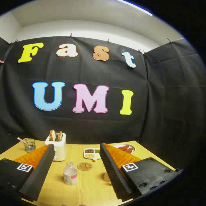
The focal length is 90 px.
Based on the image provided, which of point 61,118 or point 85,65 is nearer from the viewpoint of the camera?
point 61,118

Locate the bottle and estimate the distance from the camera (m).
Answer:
(70, 173), 0.240 m

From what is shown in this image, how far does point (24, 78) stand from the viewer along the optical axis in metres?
0.648

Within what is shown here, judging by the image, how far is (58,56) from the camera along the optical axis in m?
0.796

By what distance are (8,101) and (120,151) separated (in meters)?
1.035

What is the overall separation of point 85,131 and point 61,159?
427 mm

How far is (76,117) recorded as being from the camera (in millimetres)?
824

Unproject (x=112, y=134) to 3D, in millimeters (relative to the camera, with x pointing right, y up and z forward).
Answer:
(112, -385, 962)

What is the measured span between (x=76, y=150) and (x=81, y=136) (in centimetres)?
21.6

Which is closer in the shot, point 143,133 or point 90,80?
point 90,80

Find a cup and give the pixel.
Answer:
[106, 177]

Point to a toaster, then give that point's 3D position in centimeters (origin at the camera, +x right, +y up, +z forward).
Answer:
(58, 148), at (-23.7, -29.9, 42.5)

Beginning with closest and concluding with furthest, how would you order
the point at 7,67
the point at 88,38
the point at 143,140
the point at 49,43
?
1. the point at 7,67
2. the point at 49,43
3. the point at 88,38
4. the point at 143,140

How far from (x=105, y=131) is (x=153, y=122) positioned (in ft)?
2.156

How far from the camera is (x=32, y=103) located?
677 millimetres

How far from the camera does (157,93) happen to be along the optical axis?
1.086m

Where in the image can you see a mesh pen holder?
(30, 145)

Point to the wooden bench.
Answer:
[54,189]

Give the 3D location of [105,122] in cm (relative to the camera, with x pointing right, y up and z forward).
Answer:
(3.0, -22.4, 92.8)

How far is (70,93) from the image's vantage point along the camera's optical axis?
0.816m

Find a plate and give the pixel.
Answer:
(127, 148)

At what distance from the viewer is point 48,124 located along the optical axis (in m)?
0.728

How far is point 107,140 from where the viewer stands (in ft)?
3.099
